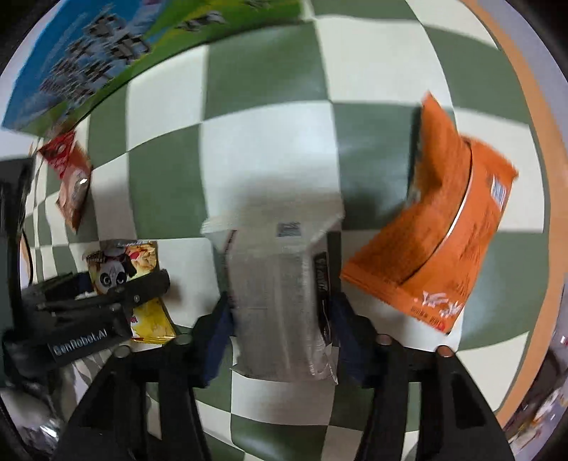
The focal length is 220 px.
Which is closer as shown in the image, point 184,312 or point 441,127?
point 441,127

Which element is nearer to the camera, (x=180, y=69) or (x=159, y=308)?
(x=180, y=69)

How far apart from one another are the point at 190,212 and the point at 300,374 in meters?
0.117

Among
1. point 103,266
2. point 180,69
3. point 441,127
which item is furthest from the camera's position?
point 103,266

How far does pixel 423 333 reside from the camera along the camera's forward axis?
0.108 metres

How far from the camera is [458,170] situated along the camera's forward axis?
0.268 feet

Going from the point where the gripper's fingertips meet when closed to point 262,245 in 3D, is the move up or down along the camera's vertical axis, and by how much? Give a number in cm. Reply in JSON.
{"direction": "up", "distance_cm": 3.4}

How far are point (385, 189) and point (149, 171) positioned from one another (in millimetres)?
153

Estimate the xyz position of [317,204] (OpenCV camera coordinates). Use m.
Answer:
(0.018, -0.019, 0.110)

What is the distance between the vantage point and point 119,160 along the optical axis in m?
0.133

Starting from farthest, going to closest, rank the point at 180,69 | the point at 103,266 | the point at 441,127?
1. the point at 103,266
2. the point at 180,69
3. the point at 441,127

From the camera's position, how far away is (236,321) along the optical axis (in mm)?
103

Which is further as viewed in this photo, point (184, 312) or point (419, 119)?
point (184, 312)

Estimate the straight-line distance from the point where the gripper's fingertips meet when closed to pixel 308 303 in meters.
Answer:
0.038

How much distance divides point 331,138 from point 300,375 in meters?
0.124

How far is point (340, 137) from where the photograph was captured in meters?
0.099

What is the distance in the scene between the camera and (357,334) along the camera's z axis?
0.251 feet

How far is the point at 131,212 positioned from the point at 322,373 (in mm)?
175

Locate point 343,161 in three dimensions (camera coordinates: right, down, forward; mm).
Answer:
(30, -40, 102)

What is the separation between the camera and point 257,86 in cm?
10.2

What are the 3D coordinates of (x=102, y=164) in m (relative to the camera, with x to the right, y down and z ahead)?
(-0.162, -0.068, 0.138)

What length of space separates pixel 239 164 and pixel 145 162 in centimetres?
7.9

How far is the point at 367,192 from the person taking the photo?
0.104 metres

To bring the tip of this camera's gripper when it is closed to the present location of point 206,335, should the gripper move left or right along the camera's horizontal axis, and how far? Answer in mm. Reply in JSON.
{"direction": "left", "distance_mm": 31}

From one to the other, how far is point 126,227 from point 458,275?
0.767ft

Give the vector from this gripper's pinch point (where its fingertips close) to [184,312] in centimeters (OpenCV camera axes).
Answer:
(-7.5, 1.8, 1.8)

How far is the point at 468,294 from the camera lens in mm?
89
